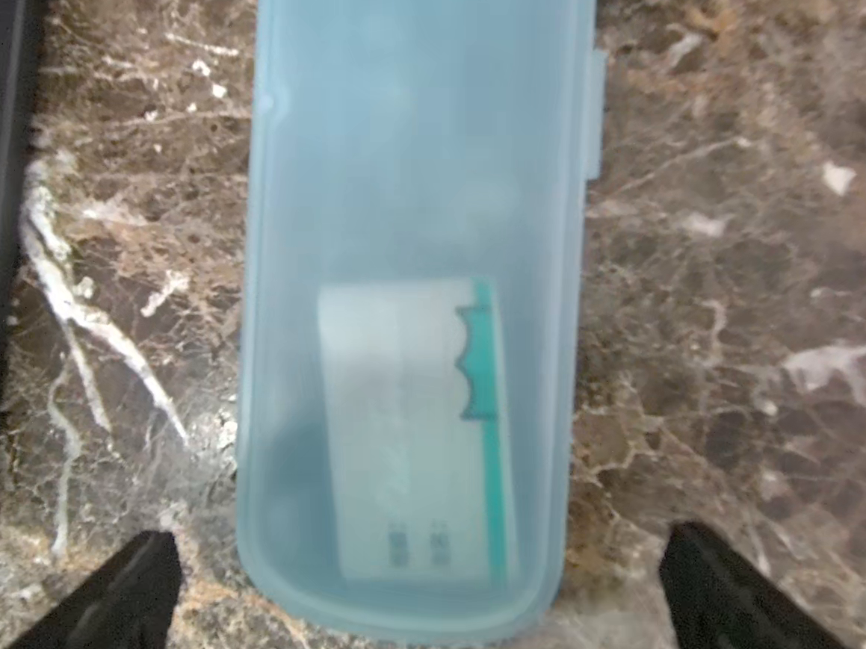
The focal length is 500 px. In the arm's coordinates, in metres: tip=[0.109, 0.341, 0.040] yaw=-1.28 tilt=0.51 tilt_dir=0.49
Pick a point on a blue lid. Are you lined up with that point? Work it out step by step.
Blue lid: pixel (430, 87)
Where the gripper would land: (422, 524)
Error right in the picture ~ 0.003 m
Error up in the picture ~ 0.089 m
Picture right, in the arm's axes = (cos(yaw), sin(yaw)) = (cos(-1.28), sin(-1.28)) = (0.287, -0.958)
Picture up, in the arm's axes = (-sin(yaw), cos(yaw)) = (0.958, 0.287)
Move = error right * picture right + error up * picture up = 0.003 * (0.287, -0.958) + 0.089 * (0.958, 0.287) = (0.086, 0.023) m
New position = tip + move = (0.109, 0.341) + (0.086, 0.023) = (0.195, 0.364) m
Length of the move = sqrt(0.086**2 + 0.023**2) = 0.089 m
Lined up (within 0.02 m)? 0.089 >= 0.02, so no
